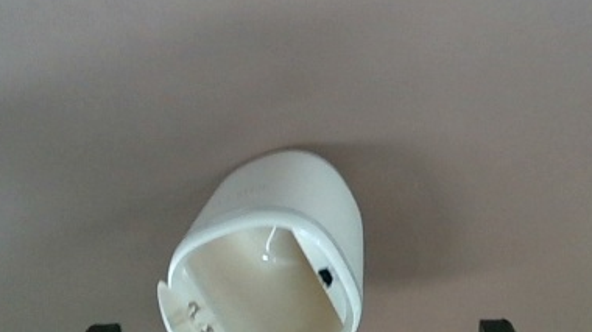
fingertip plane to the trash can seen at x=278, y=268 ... 38.2 centimetres.
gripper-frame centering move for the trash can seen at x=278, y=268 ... Left by 5.4 centimetres, down by 14.4 centimetres.
